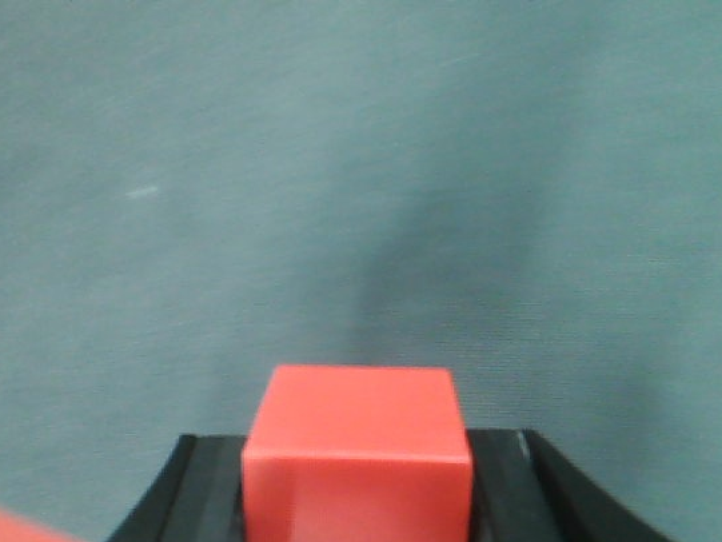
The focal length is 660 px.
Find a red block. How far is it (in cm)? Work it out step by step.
Position in the image: (356, 454)
Opposite edges: (244, 503), (469, 503)
Size in the image = 469 - 244 = 225 px
Actual size ~ 3.2 cm
Depth = focal length * actual size / size in the image = 660 * 3.2 / 225 = 9.4 cm
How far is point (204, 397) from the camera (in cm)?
26.2
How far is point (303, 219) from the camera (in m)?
0.270
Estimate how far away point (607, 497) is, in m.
0.090
